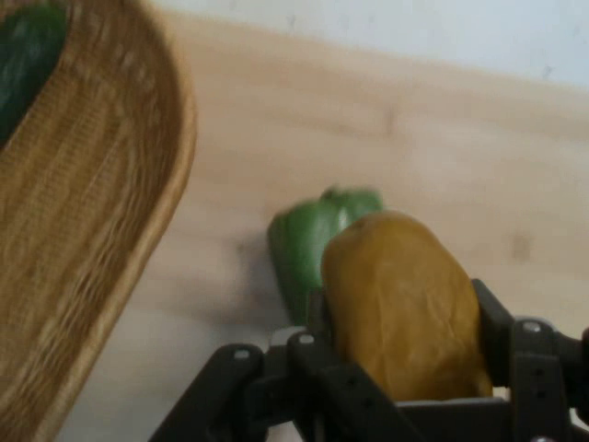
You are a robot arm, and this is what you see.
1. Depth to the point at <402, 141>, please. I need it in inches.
15in
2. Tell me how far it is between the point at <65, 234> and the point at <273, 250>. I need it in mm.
127mm
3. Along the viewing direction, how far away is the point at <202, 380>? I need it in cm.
12cm
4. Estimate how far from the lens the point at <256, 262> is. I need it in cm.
35cm
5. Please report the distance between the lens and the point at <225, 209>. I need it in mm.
358mm
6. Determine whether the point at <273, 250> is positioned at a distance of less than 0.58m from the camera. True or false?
true
